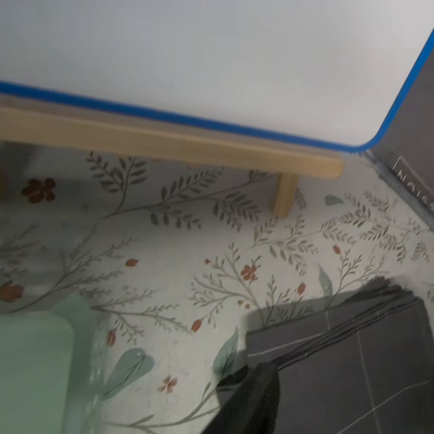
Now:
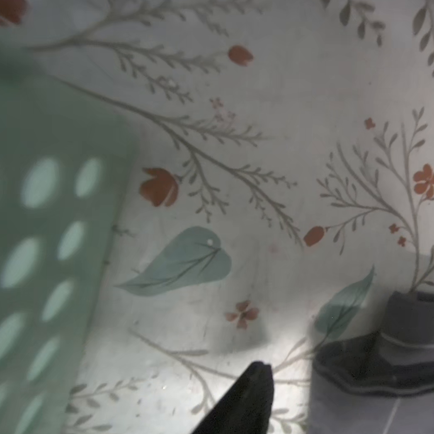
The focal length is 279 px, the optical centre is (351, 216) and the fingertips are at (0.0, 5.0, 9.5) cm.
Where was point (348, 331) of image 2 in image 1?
[235, 367]
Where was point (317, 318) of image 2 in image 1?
[213, 368]
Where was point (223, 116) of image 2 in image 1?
[130, 291]
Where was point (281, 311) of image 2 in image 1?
[190, 373]
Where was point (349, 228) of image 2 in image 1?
[215, 313]
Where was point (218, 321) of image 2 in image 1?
[155, 394]
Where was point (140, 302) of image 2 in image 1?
[106, 403]
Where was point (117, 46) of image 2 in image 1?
[70, 285]
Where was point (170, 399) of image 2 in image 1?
out of view
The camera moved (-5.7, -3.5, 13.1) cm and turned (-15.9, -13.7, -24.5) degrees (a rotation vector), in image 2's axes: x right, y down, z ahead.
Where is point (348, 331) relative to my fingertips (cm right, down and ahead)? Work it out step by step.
Same point in image 1: (235, 367)
Lens distortion: small
With the camera's turn undone = (235, 367) rotated by (15.9, 13.7, 24.5) degrees = (283, 234)
Parallax in y = 234 - 331 = -97 px
Pixels from centre = 234 - 216 = 18 px
Depth = (focal length * move down - pixels from centre * move ahead) / parallax = (279 * (-3.5) - 18 * 13.1) / (-97) = (-976.5 - 235.8) / (-97) = -1212.3 / (-97) = 12.5 cm
Right of the camera ~ -0.1 cm
Down from the camera ~ 4.8 cm
From the fingertips = (right, down, depth) - fingertips = (-0.1, 4.8, 12.5) - (0.0, 5.0, 9.5) = (-0.1, -0.2, 3.0) cm
Between the fingers? no
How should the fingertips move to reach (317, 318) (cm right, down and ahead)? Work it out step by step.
Same point in image 1: (213, 368)
Lens distortion: small, but non-square pixels can throw off triangulation
Depth by eye ~ 11.2 cm
Right of the camera ~ -1.4 cm
Down from the camera ~ 3.8 cm
From the fingertips = (right, down, depth) - fingertips = (-1.4, 3.8, 11.2) - (0.0, 5.0, 9.5) = (-1.4, -1.2, 1.7) cm
Between the fingers? no
